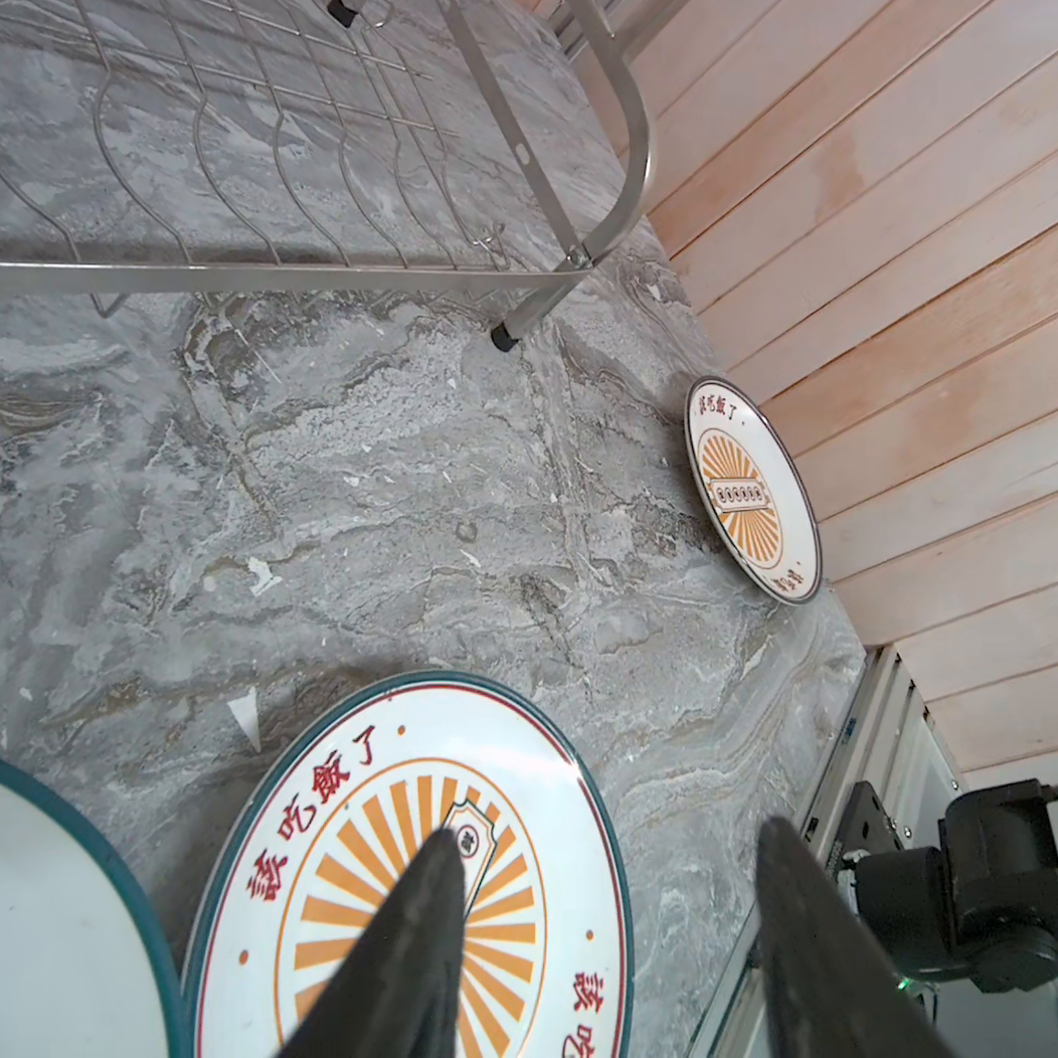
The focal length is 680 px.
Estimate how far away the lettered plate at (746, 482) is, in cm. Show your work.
Physical size ≈ 19.3 cm
Opposite edges: (703, 378), (799, 602)
Size in the image = sqrt((799 - 703)^2 + (602 - 378)^2) = 244 px
Distance = focal length * physical size / size in the image = 680 * 19.3 / 244 = 53.8 cm
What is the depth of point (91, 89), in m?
0.282
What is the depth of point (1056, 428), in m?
0.612
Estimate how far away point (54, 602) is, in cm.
20.5
